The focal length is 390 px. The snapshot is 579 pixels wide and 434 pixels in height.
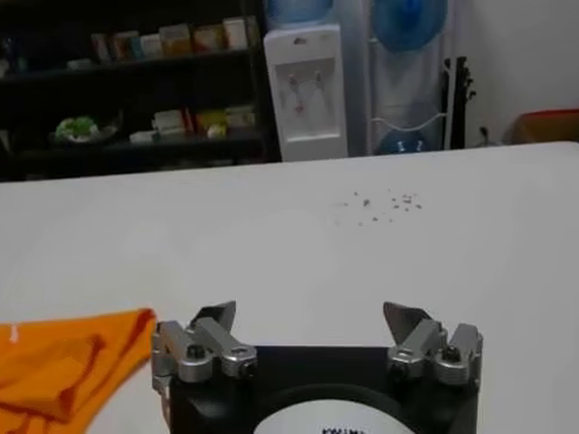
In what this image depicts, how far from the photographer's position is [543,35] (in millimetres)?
1706

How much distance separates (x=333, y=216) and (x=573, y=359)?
11.76 inches

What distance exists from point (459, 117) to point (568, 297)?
1.67 meters

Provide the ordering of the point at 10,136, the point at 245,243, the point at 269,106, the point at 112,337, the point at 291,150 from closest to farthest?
the point at 112,337 < the point at 245,243 < the point at 291,150 < the point at 269,106 < the point at 10,136

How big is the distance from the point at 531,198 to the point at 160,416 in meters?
0.49

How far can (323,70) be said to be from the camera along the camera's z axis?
1545 mm

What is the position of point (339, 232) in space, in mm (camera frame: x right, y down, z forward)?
(62, 20, 487)

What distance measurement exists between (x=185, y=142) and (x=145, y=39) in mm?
511

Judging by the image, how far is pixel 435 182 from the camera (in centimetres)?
55.9

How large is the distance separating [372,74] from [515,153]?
141.3 cm

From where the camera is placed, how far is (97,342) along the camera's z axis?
380mm

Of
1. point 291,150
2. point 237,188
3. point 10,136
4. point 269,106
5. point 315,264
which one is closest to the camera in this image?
point 315,264

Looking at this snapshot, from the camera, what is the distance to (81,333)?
0.40 metres

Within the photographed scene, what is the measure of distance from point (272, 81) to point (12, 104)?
159.9 cm

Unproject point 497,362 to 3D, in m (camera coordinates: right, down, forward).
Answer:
(0.167, 0.117, 0.307)

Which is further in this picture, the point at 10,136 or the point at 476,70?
the point at 10,136

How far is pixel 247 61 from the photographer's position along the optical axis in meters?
1.90

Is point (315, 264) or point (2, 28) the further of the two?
point (2, 28)

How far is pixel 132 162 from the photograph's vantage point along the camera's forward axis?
7.056 feet

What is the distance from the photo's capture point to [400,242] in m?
0.45

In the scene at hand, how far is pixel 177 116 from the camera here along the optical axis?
1.98 metres

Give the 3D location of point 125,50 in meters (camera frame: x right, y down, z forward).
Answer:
(-0.803, -0.816, 1.887)
